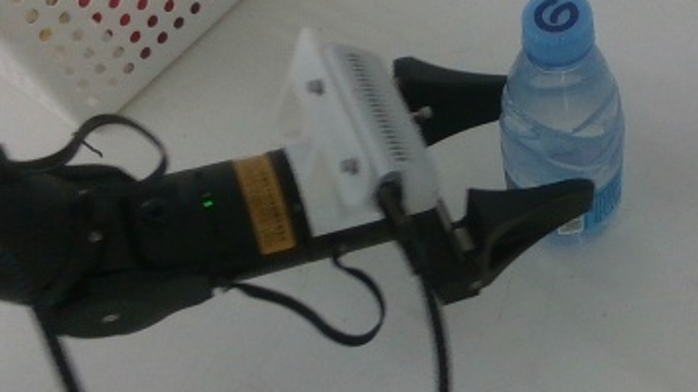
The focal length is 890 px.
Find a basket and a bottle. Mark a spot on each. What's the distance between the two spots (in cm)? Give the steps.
Basket: pixel (81, 16), depth ~ 53.8 cm
Bottle: pixel (558, 103), depth ~ 41.8 cm
Offset across the image ~ 28.2 cm
Depth offset = 53.8 - 41.8 = 12.0 cm
Distance = sqrt(offset across the image**2 + depth offset**2) = sqrt(28.2**2 + 12.0**2) = 30.6 cm
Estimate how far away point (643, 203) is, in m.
0.538
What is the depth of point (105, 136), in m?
0.607
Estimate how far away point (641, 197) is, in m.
0.540
